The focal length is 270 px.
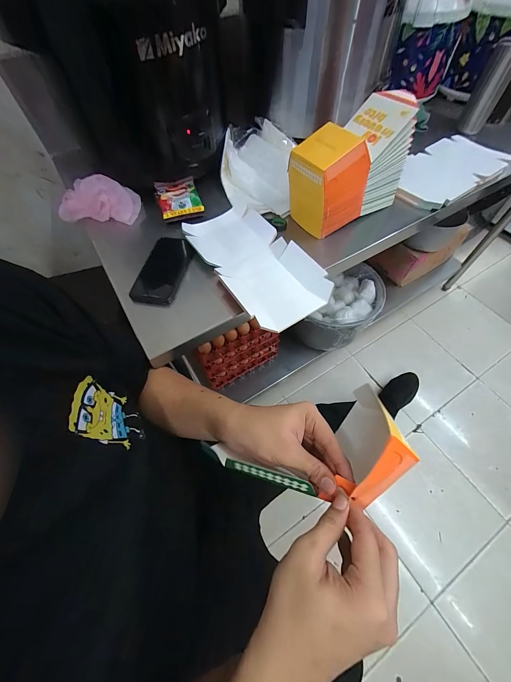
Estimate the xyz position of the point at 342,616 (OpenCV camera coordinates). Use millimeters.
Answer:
(63, 199, 196)

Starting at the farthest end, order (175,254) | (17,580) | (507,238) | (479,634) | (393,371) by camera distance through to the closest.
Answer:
(507,238) → (393,371) → (479,634) → (175,254) → (17,580)

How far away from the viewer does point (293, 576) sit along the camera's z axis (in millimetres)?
220

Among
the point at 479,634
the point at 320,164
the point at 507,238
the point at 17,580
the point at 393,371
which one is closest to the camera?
the point at 17,580

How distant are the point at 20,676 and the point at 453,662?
3.761 feet

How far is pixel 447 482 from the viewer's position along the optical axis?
101.4 centimetres

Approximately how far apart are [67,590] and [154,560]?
0.305ft

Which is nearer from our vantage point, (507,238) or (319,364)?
(319,364)

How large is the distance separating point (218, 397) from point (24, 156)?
92.2cm

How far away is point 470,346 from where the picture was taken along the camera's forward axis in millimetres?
1251

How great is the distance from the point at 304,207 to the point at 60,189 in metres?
0.76

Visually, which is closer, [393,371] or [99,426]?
[99,426]

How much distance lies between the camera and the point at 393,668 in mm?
782

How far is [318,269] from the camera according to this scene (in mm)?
496

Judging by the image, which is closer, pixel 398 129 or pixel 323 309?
pixel 398 129

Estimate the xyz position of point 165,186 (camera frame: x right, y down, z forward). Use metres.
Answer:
(-0.204, -0.352, 0.618)

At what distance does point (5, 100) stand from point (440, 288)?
1.81m

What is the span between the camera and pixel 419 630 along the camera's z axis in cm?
82.1

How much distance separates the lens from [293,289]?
49.6cm

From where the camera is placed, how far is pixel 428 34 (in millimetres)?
718

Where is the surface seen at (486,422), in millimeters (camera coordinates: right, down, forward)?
(949, 334, 1115)

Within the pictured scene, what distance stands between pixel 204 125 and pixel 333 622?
0.78 metres

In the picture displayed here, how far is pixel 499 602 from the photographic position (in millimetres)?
869
